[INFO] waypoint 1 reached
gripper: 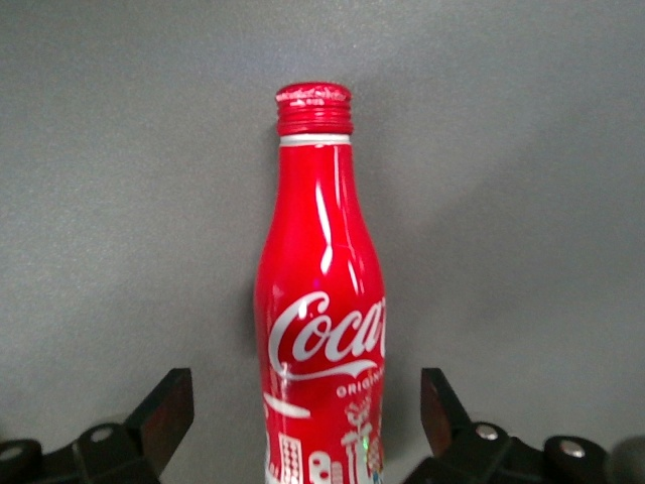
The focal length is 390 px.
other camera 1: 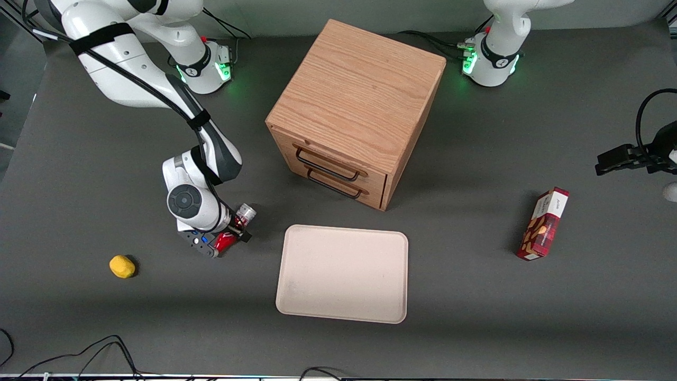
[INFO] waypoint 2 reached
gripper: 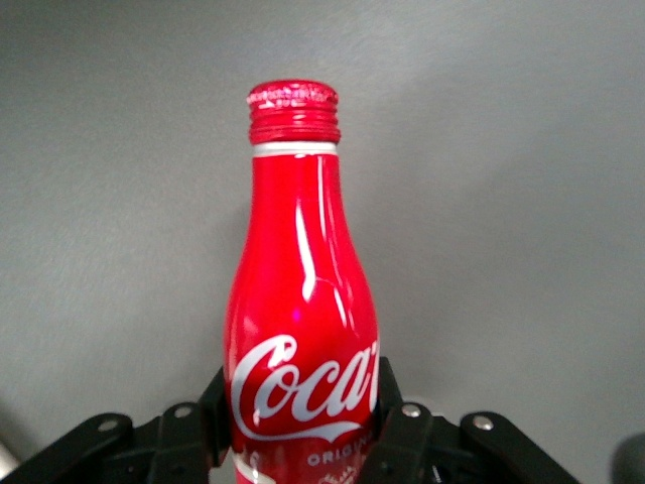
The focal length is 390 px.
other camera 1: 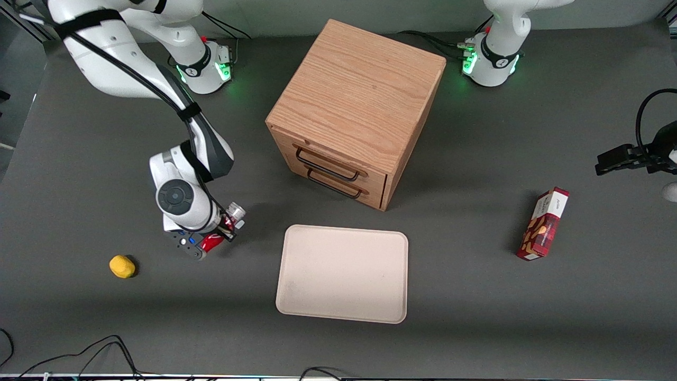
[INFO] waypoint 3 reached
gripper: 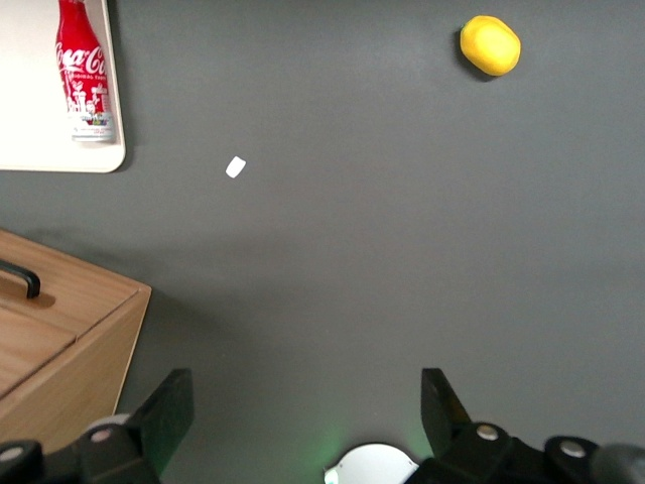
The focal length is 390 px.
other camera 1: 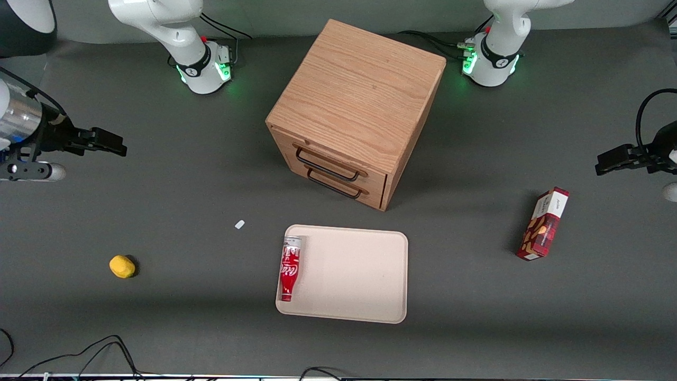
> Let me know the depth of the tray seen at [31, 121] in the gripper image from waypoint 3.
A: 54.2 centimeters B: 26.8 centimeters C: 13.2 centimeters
A: 54.2 centimeters
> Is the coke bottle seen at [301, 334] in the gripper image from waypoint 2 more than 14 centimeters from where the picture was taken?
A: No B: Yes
A: No
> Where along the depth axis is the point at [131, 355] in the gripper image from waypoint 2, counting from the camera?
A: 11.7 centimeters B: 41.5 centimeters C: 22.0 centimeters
C: 22.0 centimeters
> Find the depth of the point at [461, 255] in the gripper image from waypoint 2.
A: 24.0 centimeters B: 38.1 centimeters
A: 24.0 centimeters
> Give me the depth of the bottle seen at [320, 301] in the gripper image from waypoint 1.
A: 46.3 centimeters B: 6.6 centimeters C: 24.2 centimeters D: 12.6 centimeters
D: 12.6 centimeters
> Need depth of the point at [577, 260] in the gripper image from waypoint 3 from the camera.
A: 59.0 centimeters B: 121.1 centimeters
A: 59.0 centimeters
